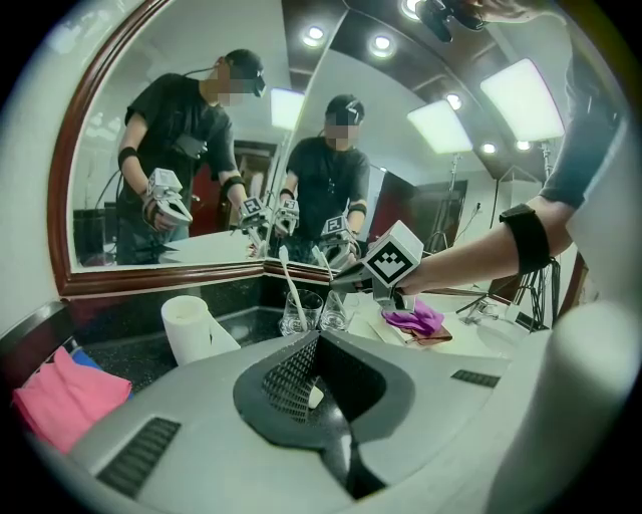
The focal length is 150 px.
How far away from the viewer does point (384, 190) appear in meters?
1.762

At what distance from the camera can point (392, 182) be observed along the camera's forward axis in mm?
1755

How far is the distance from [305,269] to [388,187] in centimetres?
191.8

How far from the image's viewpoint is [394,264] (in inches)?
8.60

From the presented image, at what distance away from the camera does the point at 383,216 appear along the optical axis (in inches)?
72.79

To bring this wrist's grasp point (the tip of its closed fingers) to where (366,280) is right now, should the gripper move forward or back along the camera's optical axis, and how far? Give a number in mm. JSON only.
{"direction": "forward", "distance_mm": 158}

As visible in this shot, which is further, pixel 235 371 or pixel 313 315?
pixel 313 315

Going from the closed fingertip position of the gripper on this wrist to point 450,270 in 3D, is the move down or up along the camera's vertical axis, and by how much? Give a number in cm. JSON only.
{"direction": "up", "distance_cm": 2.7}

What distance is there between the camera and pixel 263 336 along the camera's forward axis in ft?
0.932

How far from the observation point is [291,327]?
28.4 cm

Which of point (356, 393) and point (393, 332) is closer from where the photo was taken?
point (356, 393)

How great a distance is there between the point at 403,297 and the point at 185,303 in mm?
367

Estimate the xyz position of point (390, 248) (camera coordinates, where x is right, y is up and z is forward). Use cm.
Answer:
(11.2, 0.9, 21.6)

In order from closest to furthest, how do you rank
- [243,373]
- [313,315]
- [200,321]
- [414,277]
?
[243,373], [200,321], [414,277], [313,315]

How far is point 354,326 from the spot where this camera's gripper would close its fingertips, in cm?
33.3

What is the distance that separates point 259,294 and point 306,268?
137 millimetres

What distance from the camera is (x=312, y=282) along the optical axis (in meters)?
0.384

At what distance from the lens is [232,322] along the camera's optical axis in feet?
0.958

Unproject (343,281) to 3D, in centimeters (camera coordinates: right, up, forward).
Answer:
(5.5, -5.6, 30.6)

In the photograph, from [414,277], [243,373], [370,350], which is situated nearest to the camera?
[243,373]

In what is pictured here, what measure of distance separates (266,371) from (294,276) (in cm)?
32.2

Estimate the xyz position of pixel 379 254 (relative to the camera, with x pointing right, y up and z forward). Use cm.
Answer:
(9.8, 0.0, 22.6)

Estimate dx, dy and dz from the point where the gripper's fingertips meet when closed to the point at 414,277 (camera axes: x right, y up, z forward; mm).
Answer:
(160, 14, 121)

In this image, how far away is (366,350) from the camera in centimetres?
6.9

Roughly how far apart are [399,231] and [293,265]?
24.8 cm

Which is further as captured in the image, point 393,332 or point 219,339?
point 393,332

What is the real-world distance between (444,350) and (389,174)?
6.582 feet
